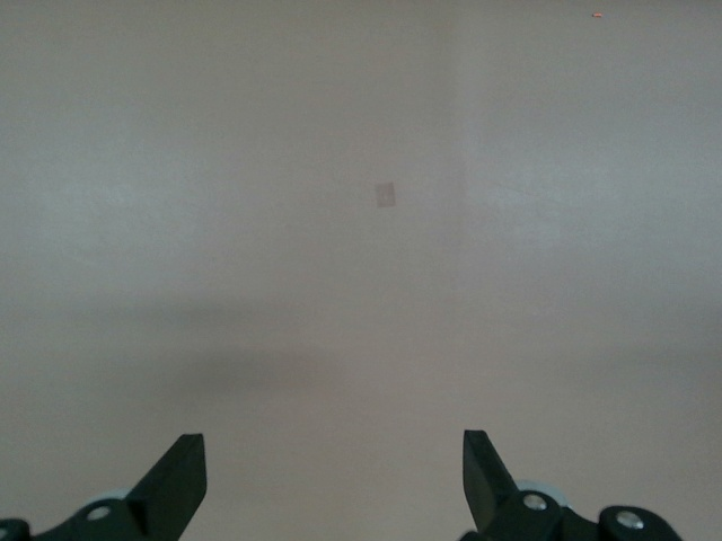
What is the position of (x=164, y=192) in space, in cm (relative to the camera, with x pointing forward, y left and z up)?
(55.9, 25.7, 10.7)

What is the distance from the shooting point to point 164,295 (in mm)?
570

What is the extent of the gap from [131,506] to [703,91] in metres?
0.71

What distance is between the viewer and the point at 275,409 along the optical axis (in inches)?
22.92

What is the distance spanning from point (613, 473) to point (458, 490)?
8.27 inches

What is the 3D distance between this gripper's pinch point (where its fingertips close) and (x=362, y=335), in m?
0.41

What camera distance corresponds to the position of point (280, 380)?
579mm

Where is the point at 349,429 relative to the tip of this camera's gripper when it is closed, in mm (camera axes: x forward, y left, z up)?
(419, 10, -145)

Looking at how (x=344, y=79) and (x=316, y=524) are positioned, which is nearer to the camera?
(x=344, y=79)

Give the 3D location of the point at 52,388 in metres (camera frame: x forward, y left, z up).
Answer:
(0.582, 0.419, -0.152)

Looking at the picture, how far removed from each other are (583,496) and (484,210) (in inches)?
16.21

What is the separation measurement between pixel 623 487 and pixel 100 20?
0.91 meters

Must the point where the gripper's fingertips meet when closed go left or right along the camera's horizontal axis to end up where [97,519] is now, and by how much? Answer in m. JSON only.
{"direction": "left", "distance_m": 0.052}

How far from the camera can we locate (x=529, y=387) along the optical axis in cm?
57.7

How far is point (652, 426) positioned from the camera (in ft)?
1.90

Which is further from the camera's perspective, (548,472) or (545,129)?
(548,472)

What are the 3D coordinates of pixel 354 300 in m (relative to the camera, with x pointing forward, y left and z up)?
(0.569, 0.013, -0.032)

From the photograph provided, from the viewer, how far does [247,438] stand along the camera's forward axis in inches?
23.06

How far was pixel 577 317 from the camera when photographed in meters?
0.57

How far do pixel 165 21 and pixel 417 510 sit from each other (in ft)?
2.35

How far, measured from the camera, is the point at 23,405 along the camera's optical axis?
0.58m

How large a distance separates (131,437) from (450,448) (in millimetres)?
431

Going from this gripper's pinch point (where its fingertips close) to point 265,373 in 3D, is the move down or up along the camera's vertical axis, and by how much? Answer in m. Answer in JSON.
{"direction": "down", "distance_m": 0.068}

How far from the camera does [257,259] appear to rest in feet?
1.85
